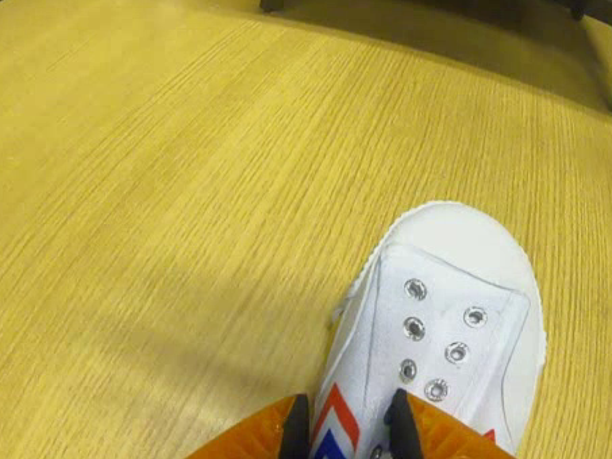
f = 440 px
The point at (339,230) lies at roughly nineteen centimetres from the camera.
The vector from the point at (157,262) to the point at (566,246) has a length of nineteen centimetres.
The point at (157,262) lies at roughly eighteen centimetres from the camera.
The distance from the camera to the point at (200,290) is seventeen centimetres.
The range from the camera to the point at (462,72) is twenty-seven centimetres.
In this photo, of the point at (56,389) and the point at (451,0), the one closer to the camera is the point at (56,389).
